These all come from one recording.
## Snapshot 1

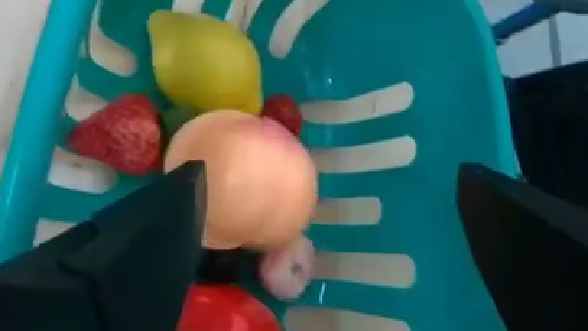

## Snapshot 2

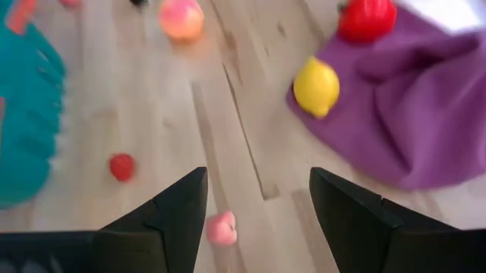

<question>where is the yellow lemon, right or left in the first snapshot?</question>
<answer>Left</answer>
